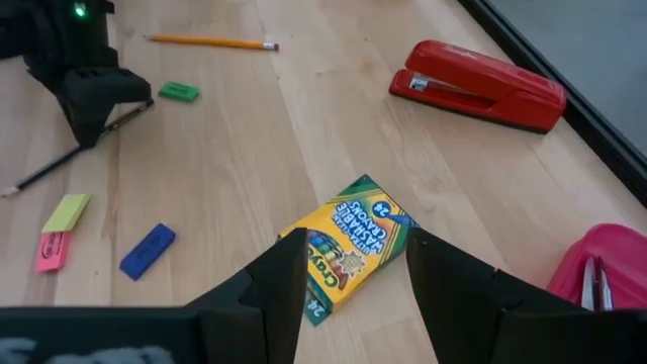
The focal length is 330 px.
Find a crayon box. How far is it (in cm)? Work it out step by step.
Pixel: (358, 226)
Edges: (312, 213), (367, 276)
Apparent size = √((367 − 312)² + (276 − 213)²) = 84 px
Actual size ≈ 6.9 cm
Distance = focal length × actual size / apparent size = 330 × 6.9 / 84 = 27.1 cm
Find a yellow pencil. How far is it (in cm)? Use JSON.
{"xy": [218, 41], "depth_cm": 44.3}
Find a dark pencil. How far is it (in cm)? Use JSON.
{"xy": [135, 111], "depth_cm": 38.1}
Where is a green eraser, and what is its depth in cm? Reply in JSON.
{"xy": [176, 91], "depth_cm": 39.2}
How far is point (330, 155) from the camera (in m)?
0.347
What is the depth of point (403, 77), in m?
0.388
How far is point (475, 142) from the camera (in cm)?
35.6
